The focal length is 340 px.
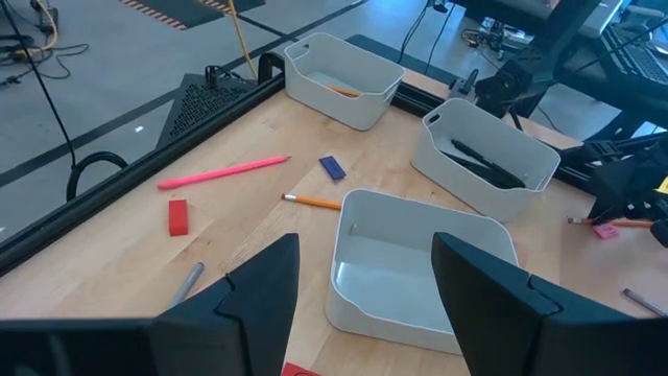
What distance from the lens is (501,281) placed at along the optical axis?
2.81 inches

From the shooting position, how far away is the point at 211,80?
109.8 centimetres

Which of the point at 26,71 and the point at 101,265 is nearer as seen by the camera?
the point at 101,265

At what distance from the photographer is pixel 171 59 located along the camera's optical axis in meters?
2.260

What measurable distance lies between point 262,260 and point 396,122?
0.593m

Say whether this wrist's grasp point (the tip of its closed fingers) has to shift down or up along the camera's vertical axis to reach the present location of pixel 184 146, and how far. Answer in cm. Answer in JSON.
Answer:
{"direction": "up", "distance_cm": 8.2}

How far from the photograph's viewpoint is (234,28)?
2753 mm

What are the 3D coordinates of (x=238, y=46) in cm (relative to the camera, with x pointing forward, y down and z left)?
(255.3, -109.8, 74.6)

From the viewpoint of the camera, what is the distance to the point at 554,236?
512mm

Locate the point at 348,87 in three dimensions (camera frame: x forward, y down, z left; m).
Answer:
(0.685, -0.211, -0.023)

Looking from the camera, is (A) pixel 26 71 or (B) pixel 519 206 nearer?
(B) pixel 519 206

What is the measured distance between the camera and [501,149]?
57.3 centimetres

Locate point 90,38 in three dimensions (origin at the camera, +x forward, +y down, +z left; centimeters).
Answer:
(224.8, -103.0, 165.8)

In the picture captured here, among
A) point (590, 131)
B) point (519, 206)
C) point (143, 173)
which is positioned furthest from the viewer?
point (590, 131)

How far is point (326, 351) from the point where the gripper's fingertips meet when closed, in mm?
269

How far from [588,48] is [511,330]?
1112 mm

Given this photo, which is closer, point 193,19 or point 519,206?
point 519,206

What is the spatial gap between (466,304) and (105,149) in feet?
6.239

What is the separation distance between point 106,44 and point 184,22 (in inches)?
25.59

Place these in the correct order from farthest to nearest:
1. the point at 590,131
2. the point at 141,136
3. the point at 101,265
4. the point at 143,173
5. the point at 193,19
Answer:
the point at 193,19
the point at 590,131
the point at 141,136
the point at 143,173
the point at 101,265

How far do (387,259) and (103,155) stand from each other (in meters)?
1.188

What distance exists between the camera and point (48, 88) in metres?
1.825

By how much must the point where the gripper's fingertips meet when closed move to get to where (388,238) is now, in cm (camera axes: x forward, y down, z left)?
(32.5, 4.2, -5.7)

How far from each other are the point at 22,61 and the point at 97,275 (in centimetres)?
237.6

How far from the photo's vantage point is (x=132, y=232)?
385 mm

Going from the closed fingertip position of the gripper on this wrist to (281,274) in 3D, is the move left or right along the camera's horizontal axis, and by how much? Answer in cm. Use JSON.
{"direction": "left", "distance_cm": 2.4}

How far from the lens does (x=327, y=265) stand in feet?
1.327
